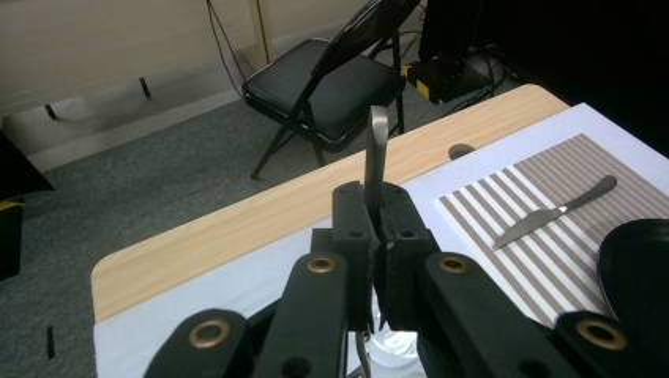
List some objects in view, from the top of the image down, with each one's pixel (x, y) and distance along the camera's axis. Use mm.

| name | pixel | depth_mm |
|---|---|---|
| black box | [441, 81] | 1676 |
| black folding chair | [322, 92] | 1000 |
| black box | [10, 211] | 1227 |
| silver knife | [534, 221] | 445 |
| black plate | [633, 265] | 402 |
| striped placemat | [549, 273] | 406 |
| clear glass cup | [388, 348] | 352 |

